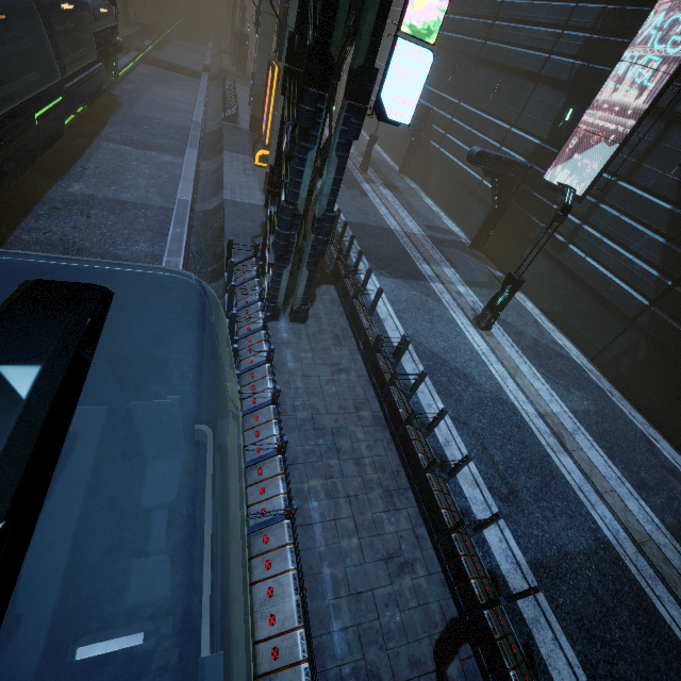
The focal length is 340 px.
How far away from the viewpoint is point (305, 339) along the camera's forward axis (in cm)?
1042

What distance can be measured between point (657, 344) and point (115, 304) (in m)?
16.5

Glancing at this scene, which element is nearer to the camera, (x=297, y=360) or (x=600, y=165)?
(x=297, y=360)

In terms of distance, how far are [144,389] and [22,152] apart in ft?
46.2

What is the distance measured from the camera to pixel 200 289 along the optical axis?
359cm

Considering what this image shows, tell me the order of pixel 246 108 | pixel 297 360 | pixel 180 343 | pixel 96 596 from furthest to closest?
pixel 246 108 → pixel 297 360 → pixel 180 343 → pixel 96 596

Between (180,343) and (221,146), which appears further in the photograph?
(221,146)

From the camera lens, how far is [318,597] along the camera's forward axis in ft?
19.2

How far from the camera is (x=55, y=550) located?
2.91m

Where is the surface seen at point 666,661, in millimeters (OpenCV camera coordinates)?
(6424, 6319, 6707)

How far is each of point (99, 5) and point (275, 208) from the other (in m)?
24.5

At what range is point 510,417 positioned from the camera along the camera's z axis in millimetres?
10539

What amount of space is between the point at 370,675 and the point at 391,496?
9.58ft

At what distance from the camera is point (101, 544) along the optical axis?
3025mm

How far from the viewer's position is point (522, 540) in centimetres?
770

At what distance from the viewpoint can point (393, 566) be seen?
6527mm

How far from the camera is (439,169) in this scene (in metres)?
24.7

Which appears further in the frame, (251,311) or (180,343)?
(251,311)

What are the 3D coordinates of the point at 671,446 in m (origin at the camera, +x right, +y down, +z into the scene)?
(11.54, 3.69, 11.86)

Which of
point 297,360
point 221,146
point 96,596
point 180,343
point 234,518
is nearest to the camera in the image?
point 96,596

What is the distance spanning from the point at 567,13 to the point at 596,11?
1.67m

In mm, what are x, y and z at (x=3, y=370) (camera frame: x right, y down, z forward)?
(-1780, 160, 1800)

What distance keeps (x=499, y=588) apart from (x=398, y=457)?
10.3ft
